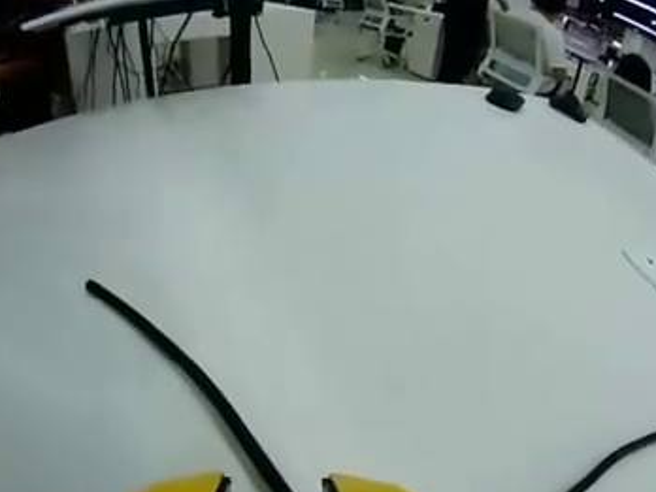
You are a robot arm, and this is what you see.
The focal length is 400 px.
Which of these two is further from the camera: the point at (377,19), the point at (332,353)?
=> point at (377,19)
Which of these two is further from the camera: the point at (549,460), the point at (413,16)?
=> point at (413,16)
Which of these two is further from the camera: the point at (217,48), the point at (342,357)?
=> point at (217,48)
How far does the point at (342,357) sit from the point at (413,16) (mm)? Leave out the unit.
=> 4503
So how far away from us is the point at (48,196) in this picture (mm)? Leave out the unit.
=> 272
